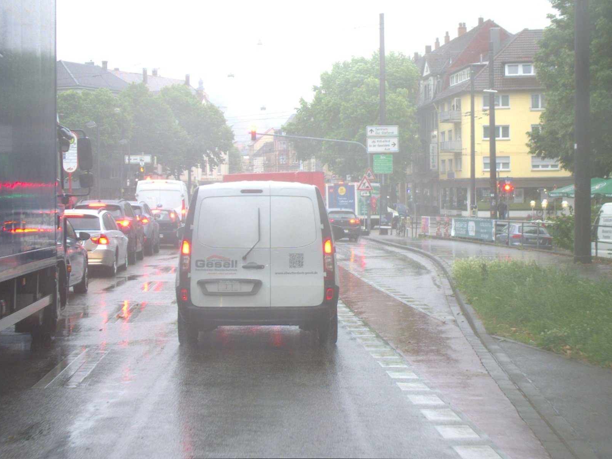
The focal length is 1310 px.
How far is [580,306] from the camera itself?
14079mm

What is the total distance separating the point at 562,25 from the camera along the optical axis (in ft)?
167

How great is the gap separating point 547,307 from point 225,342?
4516 mm

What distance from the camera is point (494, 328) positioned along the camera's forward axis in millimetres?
15811

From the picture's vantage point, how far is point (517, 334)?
15.3 metres

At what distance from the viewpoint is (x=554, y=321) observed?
15.2 meters

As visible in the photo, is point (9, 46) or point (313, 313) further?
point (313, 313)

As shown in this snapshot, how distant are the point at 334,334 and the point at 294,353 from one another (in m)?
0.56

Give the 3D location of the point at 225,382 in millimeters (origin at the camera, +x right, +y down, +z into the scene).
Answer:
(-826, 1560, 13468)

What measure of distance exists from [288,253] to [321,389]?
1416 millimetres

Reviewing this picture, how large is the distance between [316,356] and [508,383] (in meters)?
2.66

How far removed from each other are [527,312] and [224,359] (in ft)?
15.3

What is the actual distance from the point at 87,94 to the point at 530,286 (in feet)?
38.8

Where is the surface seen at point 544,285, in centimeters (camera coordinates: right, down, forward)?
(307, 72, 1689)

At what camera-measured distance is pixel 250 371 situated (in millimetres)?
13314

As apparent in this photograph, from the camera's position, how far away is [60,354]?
677 cm

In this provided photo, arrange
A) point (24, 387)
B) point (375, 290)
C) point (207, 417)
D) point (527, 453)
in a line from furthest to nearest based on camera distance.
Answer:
point (375, 290) → point (207, 417) → point (527, 453) → point (24, 387)

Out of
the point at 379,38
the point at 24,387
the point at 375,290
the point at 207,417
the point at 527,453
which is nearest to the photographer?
the point at 24,387

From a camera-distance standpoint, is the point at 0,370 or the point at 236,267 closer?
the point at 0,370

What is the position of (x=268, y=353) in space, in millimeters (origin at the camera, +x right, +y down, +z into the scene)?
(-390, 1267, 13495)

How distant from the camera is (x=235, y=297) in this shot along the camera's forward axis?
1342cm

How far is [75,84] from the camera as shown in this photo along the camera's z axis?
6740 mm

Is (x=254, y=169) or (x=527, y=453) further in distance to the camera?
(x=254, y=169)
